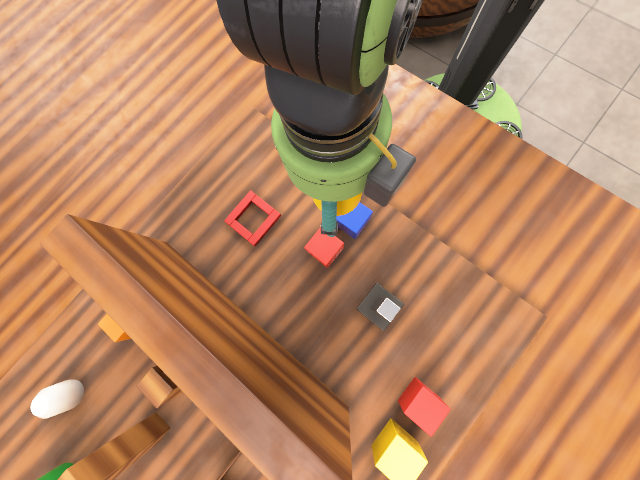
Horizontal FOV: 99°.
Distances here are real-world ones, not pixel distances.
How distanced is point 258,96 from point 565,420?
2.752 ft

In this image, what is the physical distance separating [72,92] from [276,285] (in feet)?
2.265

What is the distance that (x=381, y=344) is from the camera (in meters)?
0.478

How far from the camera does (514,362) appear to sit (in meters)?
0.456

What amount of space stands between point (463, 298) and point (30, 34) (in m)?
1.199

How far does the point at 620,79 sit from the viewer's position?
1.379m

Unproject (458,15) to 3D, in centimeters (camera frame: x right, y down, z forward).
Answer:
(67.0, -108.6, 132.3)

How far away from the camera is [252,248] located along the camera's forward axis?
1.737 feet

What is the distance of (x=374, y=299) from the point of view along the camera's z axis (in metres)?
0.480

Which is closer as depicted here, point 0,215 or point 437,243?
point 437,243

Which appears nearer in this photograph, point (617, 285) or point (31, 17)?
point (617, 285)

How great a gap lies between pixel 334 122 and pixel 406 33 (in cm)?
4.6

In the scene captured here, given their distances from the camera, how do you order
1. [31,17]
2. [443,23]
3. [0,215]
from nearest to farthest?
[0,215] < [31,17] < [443,23]

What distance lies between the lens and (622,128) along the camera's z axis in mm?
1331

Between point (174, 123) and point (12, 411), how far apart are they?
0.639m

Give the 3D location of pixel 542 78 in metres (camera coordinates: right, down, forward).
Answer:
(1.150, -0.834, 1.413)

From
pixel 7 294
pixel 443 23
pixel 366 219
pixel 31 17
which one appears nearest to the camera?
pixel 366 219

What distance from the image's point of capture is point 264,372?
0.352 meters

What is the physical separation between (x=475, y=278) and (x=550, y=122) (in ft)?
4.601

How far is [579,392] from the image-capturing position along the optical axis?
45.6 cm

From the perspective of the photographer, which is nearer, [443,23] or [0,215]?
[0,215]

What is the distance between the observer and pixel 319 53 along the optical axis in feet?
0.306

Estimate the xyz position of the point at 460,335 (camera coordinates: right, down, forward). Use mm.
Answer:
(242, 164, 471)
